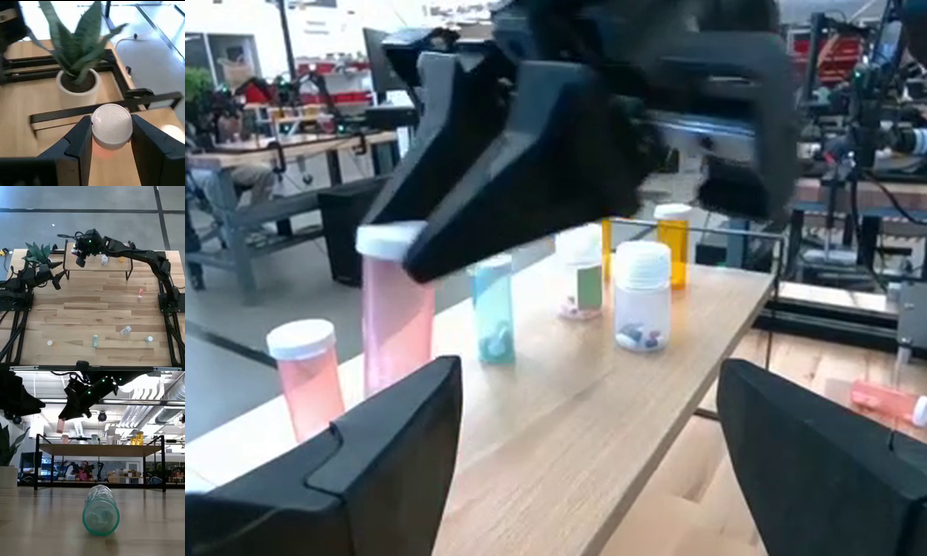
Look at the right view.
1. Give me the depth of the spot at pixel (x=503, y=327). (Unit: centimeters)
About 33.4 cm
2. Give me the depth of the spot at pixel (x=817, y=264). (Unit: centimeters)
About 265.3 cm
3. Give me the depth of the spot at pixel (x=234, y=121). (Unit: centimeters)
About 330.2 cm
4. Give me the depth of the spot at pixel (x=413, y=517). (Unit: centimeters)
About 7.7 cm
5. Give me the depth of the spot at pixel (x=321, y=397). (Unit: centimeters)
About 24.3 cm
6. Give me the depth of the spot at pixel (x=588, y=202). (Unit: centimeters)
About 20.1 cm
